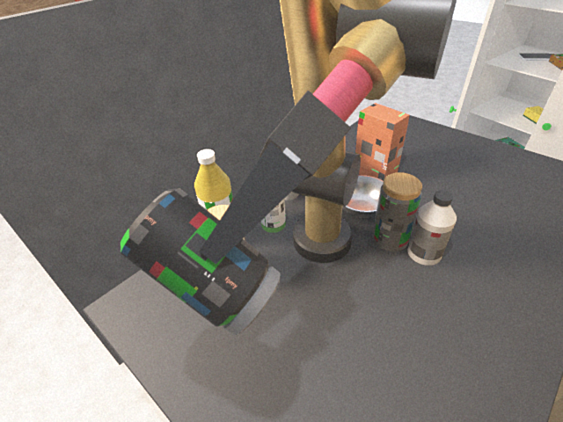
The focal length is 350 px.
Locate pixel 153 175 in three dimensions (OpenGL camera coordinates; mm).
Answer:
(-374, 104, -1026)

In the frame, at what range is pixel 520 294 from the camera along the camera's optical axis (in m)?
0.634

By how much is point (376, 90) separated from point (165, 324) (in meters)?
0.515

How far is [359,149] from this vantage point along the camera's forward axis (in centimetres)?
88.3

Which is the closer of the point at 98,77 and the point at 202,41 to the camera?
the point at 98,77

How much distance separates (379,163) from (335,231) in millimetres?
261

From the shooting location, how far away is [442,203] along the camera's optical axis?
611 mm

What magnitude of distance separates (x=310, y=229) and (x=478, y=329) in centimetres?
33.4

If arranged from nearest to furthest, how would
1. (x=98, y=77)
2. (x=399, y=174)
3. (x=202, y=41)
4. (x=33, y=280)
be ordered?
(x=399, y=174)
(x=98, y=77)
(x=202, y=41)
(x=33, y=280)

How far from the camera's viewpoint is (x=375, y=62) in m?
0.333

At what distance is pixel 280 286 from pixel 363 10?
1.578 ft

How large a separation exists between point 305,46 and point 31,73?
0.615 meters

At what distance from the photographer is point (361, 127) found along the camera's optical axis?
2.764ft

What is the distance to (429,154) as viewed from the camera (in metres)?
0.981

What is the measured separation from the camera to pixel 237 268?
309mm

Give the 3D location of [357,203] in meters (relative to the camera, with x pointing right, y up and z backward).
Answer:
(0.180, 0.018, -0.834)

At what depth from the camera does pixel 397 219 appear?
2.157 ft

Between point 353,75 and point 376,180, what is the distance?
0.515 meters

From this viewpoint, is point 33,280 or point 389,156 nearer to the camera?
point 389,156

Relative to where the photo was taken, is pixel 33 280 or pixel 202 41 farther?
pixel 33 280

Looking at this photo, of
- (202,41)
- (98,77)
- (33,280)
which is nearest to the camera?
(98,77)

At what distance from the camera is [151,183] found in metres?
1.033

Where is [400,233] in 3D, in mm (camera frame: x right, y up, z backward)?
(231, -43, -681)
